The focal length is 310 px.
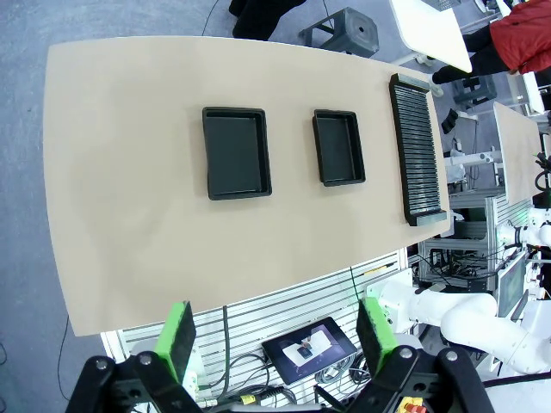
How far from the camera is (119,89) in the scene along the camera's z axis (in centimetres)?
53.4

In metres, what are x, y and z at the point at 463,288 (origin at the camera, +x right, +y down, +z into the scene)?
(1.403, 0.582, 1.969)

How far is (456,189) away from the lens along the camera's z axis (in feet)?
8.452

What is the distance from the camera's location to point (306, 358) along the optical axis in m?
0.794

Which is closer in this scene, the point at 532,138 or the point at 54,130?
the point at 54,130

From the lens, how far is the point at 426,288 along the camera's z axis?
2215 millimetres

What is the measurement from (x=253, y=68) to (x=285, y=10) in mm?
841

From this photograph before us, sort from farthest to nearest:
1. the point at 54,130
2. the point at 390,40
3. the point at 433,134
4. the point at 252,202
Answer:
the point at 390,40 → the point at 433,134 → the point at 252,202 → the point at 54,130

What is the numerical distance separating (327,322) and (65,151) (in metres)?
0.835

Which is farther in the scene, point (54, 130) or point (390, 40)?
point (390, 40)

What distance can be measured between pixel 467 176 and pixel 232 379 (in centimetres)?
320.2

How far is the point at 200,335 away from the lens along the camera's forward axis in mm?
738

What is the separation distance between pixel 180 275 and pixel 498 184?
4.035 meters

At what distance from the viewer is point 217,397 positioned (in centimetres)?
73.4

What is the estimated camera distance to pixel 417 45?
1007 mm

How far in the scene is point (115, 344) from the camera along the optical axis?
2.107 ft

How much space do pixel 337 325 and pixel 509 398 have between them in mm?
1809

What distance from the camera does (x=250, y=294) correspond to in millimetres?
665

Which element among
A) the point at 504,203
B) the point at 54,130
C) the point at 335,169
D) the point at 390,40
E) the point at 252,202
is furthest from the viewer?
the point at 390,40

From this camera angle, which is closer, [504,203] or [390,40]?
[504,203]

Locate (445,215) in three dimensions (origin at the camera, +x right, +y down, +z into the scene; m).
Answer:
(0.577, 0.017, 0.946)

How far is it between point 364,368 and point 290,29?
6.256 feet

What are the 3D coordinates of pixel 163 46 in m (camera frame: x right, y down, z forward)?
(-0.241, -0.354, 0.573)
